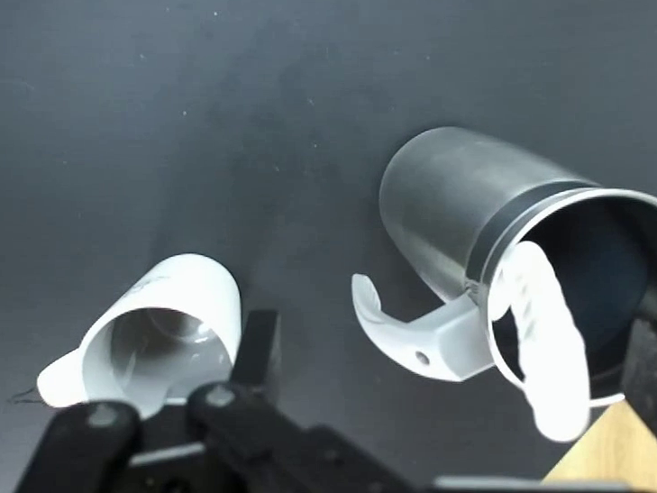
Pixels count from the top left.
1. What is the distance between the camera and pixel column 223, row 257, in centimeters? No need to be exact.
46
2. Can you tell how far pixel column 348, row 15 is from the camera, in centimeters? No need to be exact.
43
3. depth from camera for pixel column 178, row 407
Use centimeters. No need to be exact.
12
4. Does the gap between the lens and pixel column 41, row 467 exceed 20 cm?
no
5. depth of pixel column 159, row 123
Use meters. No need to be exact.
0.44
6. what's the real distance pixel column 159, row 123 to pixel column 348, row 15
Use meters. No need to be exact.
0.14
